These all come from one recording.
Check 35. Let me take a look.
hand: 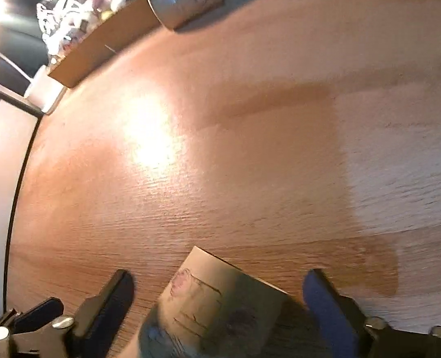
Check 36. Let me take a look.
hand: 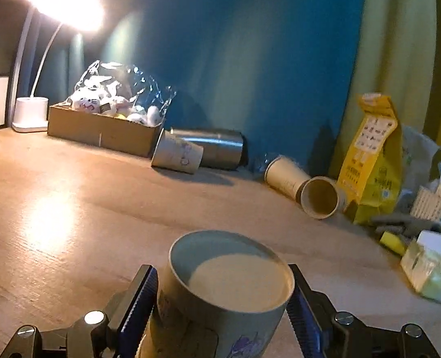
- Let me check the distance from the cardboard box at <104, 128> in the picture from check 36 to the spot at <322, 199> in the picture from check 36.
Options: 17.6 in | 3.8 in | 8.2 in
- 17.6 in
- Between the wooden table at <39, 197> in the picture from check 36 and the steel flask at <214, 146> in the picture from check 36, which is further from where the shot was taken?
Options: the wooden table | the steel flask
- the steel flask
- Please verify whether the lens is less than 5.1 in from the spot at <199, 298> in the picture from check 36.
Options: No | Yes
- Yes
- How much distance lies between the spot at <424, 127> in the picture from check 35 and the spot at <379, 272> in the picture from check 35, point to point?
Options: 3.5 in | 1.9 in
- 3.5 in
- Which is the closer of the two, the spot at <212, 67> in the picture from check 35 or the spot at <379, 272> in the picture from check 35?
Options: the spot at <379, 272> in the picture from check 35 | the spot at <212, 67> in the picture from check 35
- the spot at <379, 272> in the picture from check 35
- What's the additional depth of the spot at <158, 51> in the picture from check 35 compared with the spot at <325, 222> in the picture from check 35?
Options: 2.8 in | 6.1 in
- 6.1 in
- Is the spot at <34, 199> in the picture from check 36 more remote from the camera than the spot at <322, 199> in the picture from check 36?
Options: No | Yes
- No
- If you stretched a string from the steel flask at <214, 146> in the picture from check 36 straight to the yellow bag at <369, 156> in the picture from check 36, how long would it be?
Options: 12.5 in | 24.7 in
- 12.5 in
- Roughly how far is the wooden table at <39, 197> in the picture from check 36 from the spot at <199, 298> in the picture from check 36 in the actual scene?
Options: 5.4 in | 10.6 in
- 10.6 in
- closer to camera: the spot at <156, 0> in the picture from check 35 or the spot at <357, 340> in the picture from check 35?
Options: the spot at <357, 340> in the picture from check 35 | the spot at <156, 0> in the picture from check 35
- the spot at <357, 340> in the picture from check 35
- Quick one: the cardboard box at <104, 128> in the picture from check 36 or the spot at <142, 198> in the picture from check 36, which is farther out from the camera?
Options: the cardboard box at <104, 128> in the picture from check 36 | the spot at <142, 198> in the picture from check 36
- the cardboard box at <104, 128> in the picture from check 36
